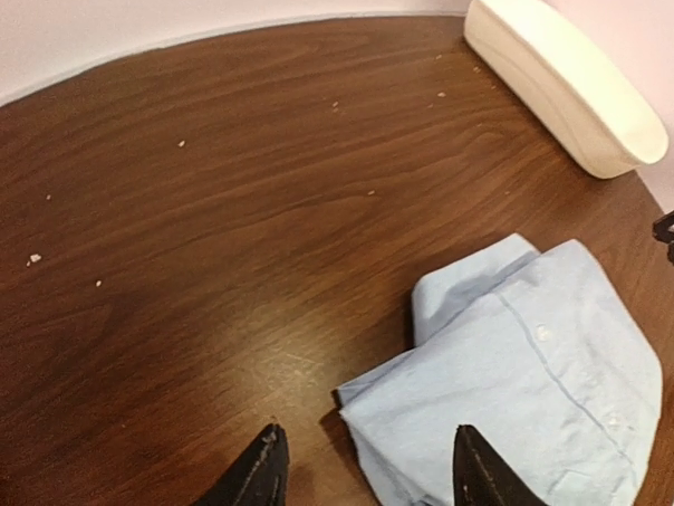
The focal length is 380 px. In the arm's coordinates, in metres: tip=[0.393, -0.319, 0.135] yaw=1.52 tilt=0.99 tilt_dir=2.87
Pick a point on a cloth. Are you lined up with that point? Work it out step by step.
Cloth: pixel (531, 354)
Spot straight below the gripper: (300, 443)
Offset right in the picture ~ 0.137 m
Offset up in the picture ~ 0.053 m
Picture right, in the arm's axes = (cos(yaw), sin(yaw)) = (cos(1.52), sin(1.52)) = (0.051, 0.999)
Picture up, in the arm's axes = (-sin(yaw), cos(yaw)) = (-0.999, 0.051)
Move = offset right * picture right + offset up * picture up = 0.137 * (0.051, 0.999) + 0.053 * (-0.999, 0.051) = (-0.046, 0.140) m
New position = tip + move = (0.393, -0.319) + (-0.046, 0.140) = (0.347, -0.179) m
Distance to move = sqrt((-0.046)**2 + 0.140**2) = 0.147 m
Lined up (within 0.02 m)? 0.147 >= 0.02, so no
